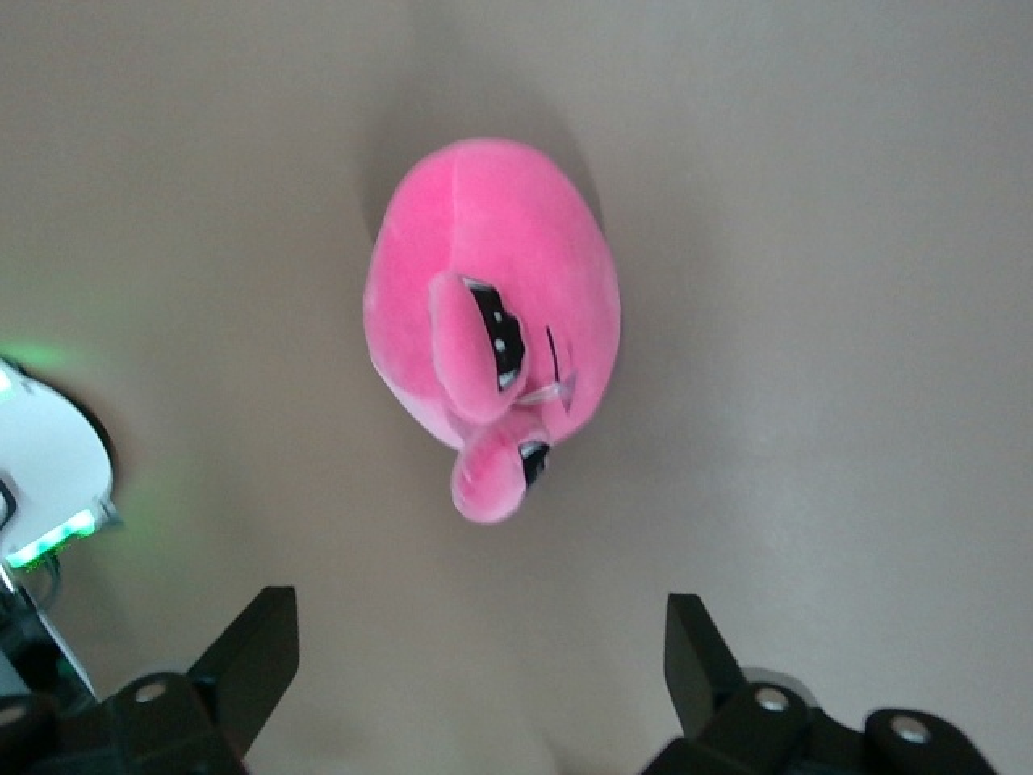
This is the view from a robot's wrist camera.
**What's your best estimate of how long the ear near (501, 464) is (cm)?**
5.8 cm

**What's the actual width across the small plush (cm)?**
13.6 cm

